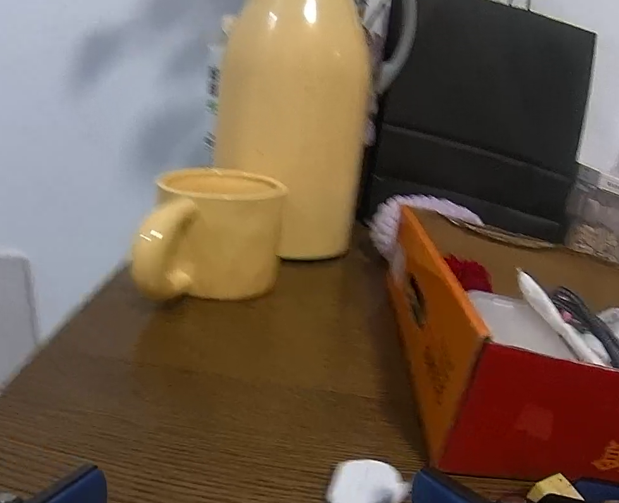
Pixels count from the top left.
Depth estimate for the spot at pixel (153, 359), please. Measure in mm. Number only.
251
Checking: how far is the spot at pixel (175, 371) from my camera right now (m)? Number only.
0.25
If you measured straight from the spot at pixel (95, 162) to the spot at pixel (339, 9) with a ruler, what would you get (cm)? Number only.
49
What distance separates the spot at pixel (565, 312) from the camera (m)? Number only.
0.26
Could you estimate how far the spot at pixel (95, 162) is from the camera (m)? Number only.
0.70
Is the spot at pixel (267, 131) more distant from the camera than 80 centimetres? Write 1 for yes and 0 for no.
0
